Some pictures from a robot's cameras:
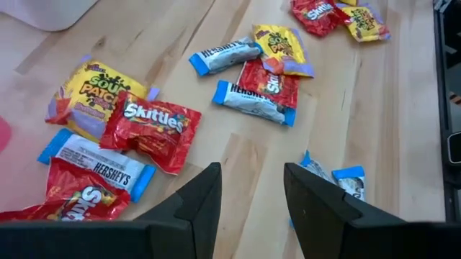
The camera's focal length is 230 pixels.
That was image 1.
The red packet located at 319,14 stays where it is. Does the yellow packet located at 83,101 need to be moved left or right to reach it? right
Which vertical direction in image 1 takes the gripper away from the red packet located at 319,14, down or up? down
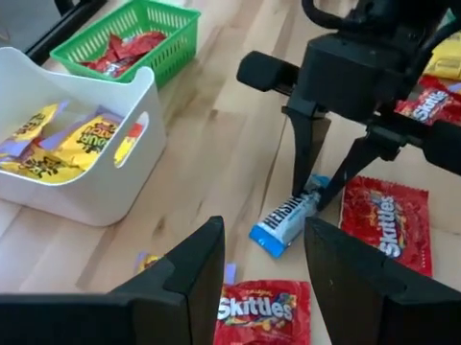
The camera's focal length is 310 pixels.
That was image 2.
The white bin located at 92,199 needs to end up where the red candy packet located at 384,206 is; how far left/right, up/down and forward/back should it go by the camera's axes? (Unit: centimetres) right by 24.0 centimetres / down by 0.8 centimetres / forward by 2.7 centimetres
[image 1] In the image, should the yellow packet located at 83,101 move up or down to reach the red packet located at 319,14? up
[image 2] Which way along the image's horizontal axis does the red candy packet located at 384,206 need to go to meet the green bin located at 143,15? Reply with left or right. left
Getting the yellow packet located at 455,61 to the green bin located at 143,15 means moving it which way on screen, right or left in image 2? left
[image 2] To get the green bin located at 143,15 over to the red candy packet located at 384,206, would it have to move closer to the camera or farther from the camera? closer
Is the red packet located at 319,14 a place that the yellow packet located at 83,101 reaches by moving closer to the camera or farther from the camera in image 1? farther
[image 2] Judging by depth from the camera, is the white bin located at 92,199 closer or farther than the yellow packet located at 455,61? closer
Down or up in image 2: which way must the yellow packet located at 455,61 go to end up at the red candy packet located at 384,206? down
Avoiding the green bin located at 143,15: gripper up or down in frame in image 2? down
